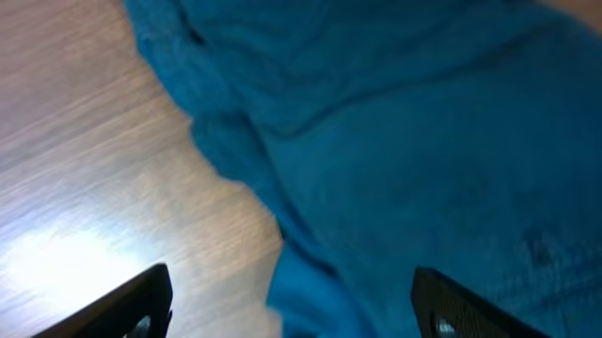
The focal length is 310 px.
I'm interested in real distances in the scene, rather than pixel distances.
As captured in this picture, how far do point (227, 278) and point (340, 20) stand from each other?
0.194 meters

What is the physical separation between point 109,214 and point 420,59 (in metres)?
0.241

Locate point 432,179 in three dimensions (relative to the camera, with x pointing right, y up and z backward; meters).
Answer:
(0.070, -0.006, -0.159)

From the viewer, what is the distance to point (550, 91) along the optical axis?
6.32 inches

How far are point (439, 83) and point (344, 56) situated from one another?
0.186ft

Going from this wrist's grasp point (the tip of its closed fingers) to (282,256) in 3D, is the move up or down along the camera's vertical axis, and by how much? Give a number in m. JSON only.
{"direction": "down", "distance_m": 0.023}

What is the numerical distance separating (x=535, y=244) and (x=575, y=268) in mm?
21

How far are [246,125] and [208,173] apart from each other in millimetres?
60

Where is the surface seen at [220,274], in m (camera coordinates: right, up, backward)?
(-0.057, -0.078, -0.223)

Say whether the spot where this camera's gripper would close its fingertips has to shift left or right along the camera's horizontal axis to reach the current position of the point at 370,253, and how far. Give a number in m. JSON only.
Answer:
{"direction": "right", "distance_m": 0.038}

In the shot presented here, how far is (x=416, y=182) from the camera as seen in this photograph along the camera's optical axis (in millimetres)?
160

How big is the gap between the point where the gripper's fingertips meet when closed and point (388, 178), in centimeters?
8.7

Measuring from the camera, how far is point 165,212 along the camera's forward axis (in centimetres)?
22.8

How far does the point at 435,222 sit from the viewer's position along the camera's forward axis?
0.159 metres

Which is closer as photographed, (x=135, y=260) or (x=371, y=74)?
(x=371, y=74)

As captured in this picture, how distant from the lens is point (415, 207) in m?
0.159

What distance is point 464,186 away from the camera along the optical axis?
0.157 meters

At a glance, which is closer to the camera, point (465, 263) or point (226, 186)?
point (465, 263)

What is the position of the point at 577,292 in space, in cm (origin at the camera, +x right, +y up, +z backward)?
(13.9, -6.2, -15.1)

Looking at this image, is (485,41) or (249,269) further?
(249,269)

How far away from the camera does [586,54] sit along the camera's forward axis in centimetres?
16.6

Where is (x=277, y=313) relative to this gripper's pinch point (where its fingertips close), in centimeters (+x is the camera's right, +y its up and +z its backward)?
(-1.4, -7.0, -12.4)

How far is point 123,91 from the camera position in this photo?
236 mm

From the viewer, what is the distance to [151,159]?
0.758 ft
